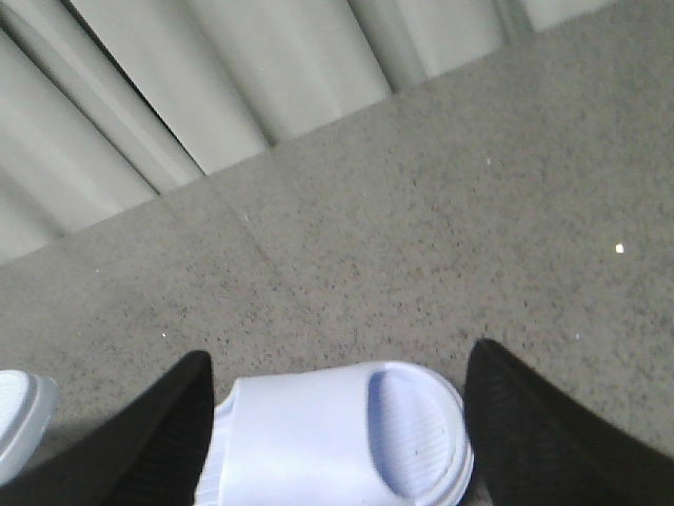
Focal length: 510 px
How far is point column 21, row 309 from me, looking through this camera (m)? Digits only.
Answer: 0.638
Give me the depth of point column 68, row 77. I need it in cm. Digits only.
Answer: 60.2
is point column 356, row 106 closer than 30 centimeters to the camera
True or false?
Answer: false
